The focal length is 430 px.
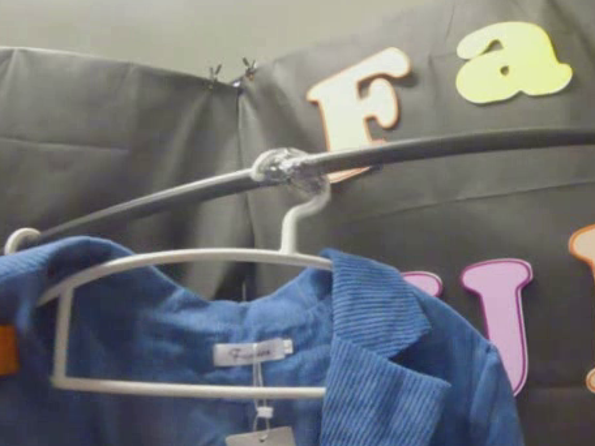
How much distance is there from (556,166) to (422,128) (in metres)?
0.304

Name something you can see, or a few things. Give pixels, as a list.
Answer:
- hanger (205,254)

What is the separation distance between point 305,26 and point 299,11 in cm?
11.9

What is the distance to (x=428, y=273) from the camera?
0.759 metres

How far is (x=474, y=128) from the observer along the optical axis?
0.784 meters

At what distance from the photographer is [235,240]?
3.343ft

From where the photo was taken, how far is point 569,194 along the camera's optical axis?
0.623 m

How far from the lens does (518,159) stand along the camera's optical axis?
70.5cm

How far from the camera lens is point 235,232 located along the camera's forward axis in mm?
1030

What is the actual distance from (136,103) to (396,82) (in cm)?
64.0

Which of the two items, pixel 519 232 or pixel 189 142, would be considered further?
pixel 189 142

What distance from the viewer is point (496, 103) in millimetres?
766

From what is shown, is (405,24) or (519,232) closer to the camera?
(519,232)

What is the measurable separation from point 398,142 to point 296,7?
134.6 cm

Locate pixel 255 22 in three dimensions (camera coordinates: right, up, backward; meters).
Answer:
(-0.197, 0.907, -1.460)

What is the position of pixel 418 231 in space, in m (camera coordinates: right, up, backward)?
(0.236, -0.014, -0.797)

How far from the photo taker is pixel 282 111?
1.146 m

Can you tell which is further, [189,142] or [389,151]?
[189,142]
